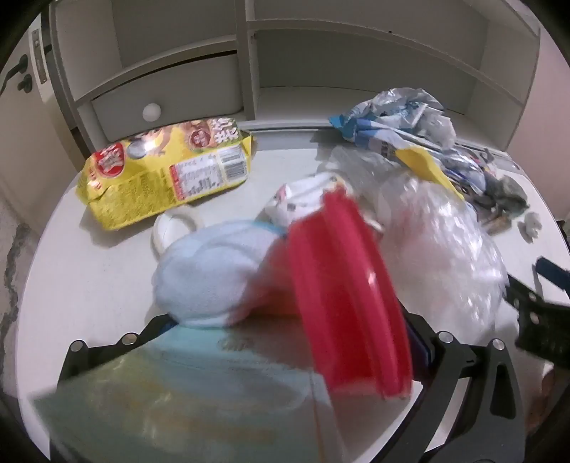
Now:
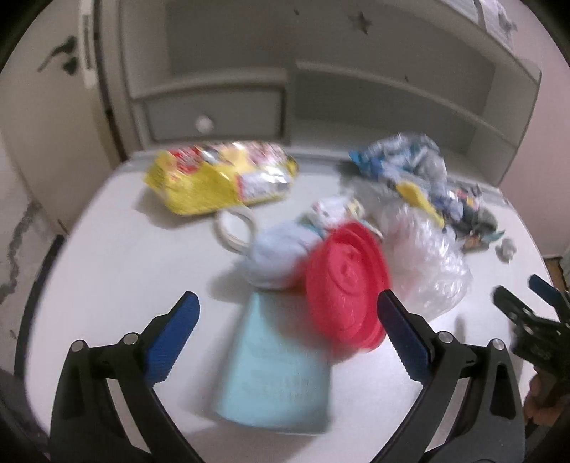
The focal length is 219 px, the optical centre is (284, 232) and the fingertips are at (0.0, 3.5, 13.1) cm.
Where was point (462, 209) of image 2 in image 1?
[484, 180]
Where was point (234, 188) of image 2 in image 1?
[169, 184]
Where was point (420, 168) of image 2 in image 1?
[420, 130]
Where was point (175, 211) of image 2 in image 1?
[104, 226]
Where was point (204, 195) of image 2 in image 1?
[133, 200]
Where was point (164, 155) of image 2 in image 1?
[89, 159]
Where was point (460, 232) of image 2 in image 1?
[481, 210]
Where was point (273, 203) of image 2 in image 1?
[226, 195]
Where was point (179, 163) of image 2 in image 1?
[100, 166]
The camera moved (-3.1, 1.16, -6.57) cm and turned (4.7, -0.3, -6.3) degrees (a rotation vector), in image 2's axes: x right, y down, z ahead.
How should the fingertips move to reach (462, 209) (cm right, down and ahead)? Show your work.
Match in image 1: (484, 180)
Lens distortion: too large to triangulate
Estimated depth ≈ 19.7 cm
Right of the camera ≈ 21.3 cm
Down from the camera ≈ -2.7 cm
Offset = (right, down, depth) - fingertips = (21.3, -2.7, 19.7) - (0.0, 3.5, 13.1) = (21.3, -6.2, 6.6) cm
If I closed now, would that point be between the fingertips? no
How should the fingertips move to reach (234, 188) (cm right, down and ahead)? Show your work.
Match in image 1: (169, 184)
Lens distortion: too large to triangulate
Estimated depth ≈ 21.6 cm
Right of the camera ≈ -5.1 cm
Down from the camera ≈ -4.5 cm
Offset = (right, down, depth) - fingertips = (-5.1, -4.5, 21.6) - (0.0, 3.5, 13.1) = (-5.1, -8.0, 8.5) cm
If I closed now, would that point be between the fingertips? no
